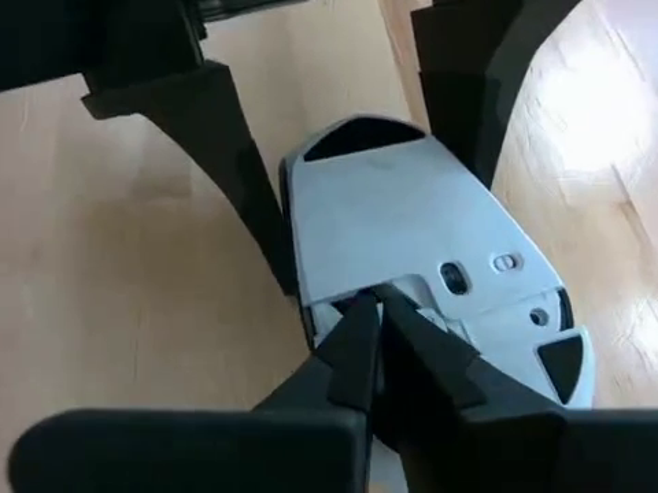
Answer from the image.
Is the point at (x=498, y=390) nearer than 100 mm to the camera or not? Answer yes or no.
Yes.
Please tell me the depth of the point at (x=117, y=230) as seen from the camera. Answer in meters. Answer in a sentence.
Relative to the camera, the point at (x=117, y=230) sits at a depth of 0.127 m.
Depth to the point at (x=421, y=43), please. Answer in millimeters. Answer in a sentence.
The camera is separated from the point at (x=421, y=43) by 137 mm.
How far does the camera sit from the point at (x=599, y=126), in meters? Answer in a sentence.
The camera sees the point at (x=599, y=126) at a depth of 0.169 m.
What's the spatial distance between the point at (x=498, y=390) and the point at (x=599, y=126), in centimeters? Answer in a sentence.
In the real scene, the point at (x=498, y=390) and the point at (x=599, y=126) are separated by 15.0 cm, point to point.
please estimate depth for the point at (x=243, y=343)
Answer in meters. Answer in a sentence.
In camera coordinates, the point at (x=243, y=343) has a depth of 0.122 m.
